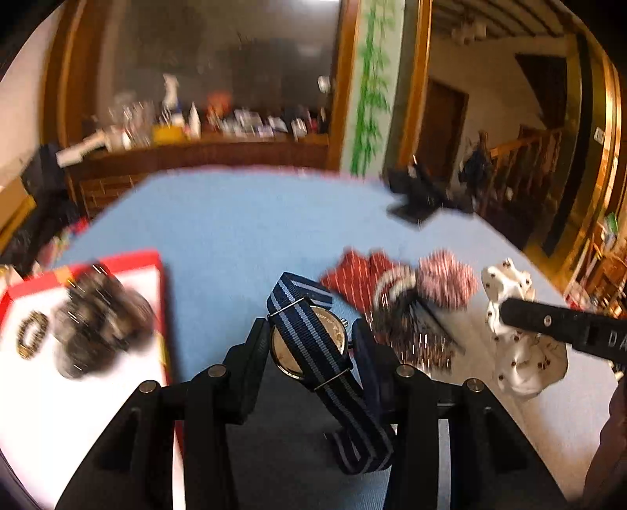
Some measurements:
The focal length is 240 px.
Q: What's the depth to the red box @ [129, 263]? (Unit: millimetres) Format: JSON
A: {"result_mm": 204}
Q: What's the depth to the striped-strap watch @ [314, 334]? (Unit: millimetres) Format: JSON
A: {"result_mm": 107}
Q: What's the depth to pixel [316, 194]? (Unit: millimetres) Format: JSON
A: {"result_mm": 479}
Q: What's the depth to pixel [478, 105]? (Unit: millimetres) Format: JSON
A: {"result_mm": 3082}
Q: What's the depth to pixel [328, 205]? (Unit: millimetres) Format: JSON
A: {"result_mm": 439}
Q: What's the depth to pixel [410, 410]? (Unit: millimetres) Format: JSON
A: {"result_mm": 57}
